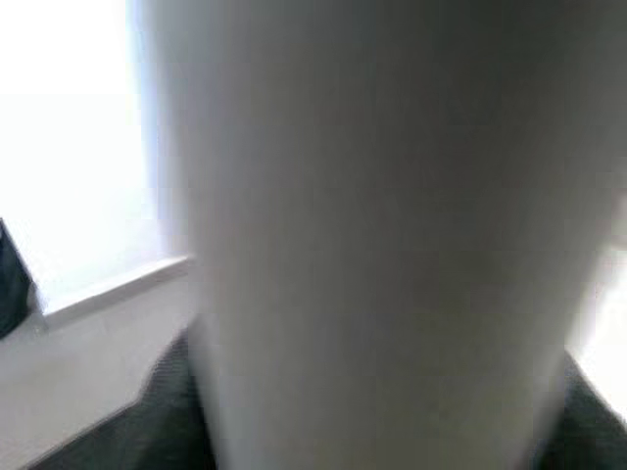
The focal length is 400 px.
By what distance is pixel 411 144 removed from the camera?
1.84 inches

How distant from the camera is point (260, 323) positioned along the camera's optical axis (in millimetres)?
61

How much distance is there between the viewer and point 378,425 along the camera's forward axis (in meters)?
0.07

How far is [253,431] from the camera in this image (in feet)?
0.24

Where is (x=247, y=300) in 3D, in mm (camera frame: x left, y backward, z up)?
(10, -61, -11)

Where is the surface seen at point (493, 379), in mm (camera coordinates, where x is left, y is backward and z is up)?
(-29, -63, -24)

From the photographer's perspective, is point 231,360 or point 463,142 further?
point 231,360

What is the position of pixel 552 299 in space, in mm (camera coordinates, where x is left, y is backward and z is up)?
(-59, -98, -17)

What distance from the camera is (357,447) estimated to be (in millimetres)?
68

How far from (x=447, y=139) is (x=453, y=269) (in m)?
0.02

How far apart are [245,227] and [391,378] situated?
32 mm

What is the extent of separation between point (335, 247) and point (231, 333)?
0.084 feet

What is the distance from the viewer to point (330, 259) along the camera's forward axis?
0.05 metres

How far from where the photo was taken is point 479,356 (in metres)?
0.06

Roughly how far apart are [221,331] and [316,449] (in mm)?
27

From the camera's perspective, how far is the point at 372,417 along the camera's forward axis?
6.5cm

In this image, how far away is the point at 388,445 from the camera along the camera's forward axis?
0.220 feet

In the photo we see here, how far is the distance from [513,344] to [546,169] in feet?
0.09
